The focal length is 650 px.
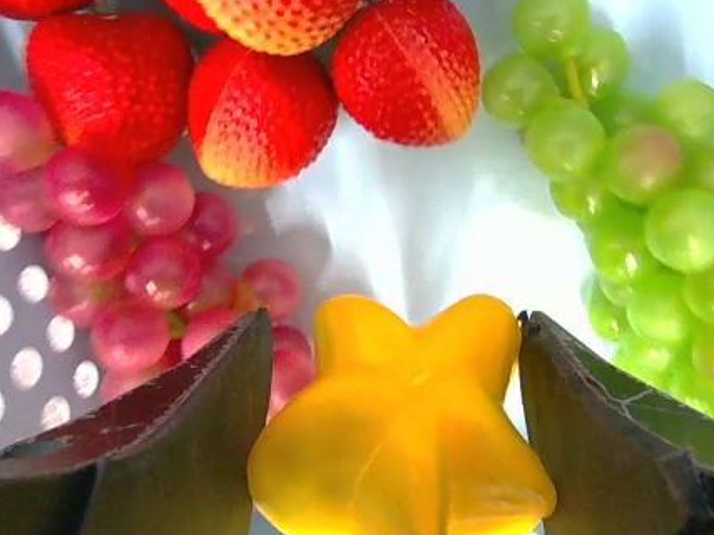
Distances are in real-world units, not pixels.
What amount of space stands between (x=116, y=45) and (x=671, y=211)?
13.1cm

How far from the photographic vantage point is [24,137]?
145 millimetres

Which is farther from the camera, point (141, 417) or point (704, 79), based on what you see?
point (704, 79)

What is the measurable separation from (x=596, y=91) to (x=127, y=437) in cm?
13.0

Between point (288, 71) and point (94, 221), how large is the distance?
0.055 metres

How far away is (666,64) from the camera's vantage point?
0.558 feet

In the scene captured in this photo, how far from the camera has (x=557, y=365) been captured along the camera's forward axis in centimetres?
10.8

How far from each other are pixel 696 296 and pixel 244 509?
11.0 cm

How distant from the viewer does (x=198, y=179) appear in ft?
0.598

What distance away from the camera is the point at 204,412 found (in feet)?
0.306

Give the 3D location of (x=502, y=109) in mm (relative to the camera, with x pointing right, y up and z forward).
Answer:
(36, 39, 156)

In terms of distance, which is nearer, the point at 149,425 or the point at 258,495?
the point at 149,425

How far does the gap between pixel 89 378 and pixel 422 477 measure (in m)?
0.101

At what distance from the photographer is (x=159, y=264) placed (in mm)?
161

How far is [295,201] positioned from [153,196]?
0.159 feet

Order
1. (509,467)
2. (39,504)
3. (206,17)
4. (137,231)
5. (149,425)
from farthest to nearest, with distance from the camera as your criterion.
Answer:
(137,231) > (206,17) > (509,467) > (149,425) > (39,504)

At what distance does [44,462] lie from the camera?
69 mm

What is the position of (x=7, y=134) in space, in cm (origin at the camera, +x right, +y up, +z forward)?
(-7.4, 2.8, 14.3)

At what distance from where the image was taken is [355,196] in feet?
0.632

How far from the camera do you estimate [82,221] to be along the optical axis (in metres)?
0.150

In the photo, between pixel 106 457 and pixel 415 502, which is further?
pixel 415 502

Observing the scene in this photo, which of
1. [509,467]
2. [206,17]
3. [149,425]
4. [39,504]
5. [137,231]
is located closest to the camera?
[39,504]

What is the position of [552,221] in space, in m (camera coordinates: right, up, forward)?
(0.059, 0.014, 0.192)
